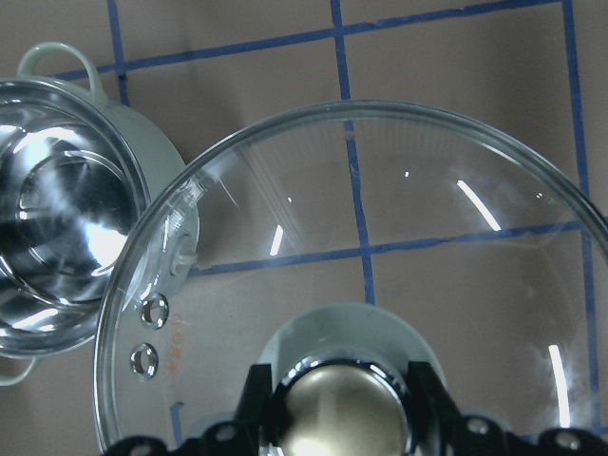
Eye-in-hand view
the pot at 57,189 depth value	0.454 m
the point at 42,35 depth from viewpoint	0.483 m
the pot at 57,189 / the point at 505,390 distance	0.524 m
